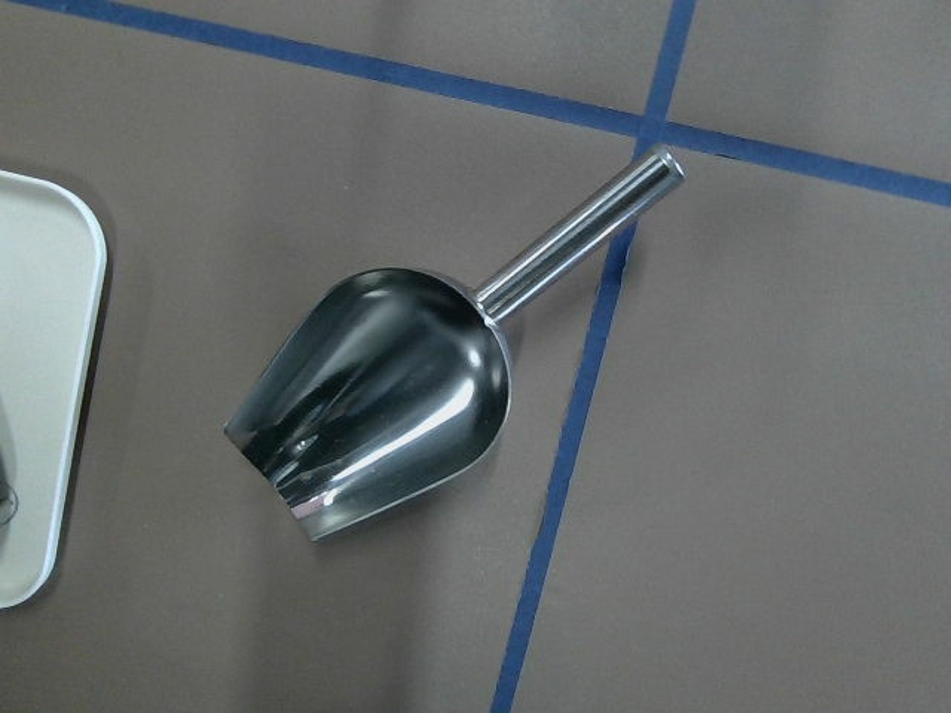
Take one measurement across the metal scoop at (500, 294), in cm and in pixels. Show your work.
Physical size ≈ 23.2 cm
Edges: (272, 483), (670, 155)
Size in the image = √((670 - 272)² + (483 - 155)²) = 516 px
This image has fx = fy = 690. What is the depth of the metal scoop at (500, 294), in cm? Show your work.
Depth = focal length × physical size / size in the image = 690 × 23.2 / 516 = 31.0 cm
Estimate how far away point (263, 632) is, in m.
0.355
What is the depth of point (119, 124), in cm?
33.3
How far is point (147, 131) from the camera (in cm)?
33.2
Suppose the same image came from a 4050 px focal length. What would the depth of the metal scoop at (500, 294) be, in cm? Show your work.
Depth = focal length × physical size / size in the image = 4050 × 23.2 / 516 = 182.1 cm
